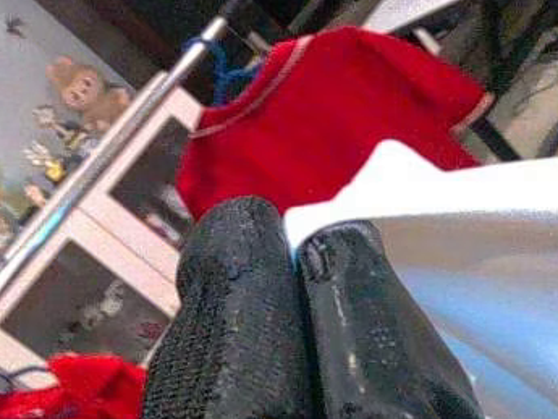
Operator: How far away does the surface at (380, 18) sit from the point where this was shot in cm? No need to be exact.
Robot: roughly 101 centimeters
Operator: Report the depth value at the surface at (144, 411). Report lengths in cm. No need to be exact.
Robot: roughly 6 centimeters
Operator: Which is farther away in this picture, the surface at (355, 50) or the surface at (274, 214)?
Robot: the surface at (355, 50)
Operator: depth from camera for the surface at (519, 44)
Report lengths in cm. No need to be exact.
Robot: roughly 103 centimeters
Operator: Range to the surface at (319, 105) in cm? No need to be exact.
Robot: roughly 91 centimeters
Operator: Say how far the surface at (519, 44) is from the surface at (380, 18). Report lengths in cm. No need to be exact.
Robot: roughly 22 centimeters
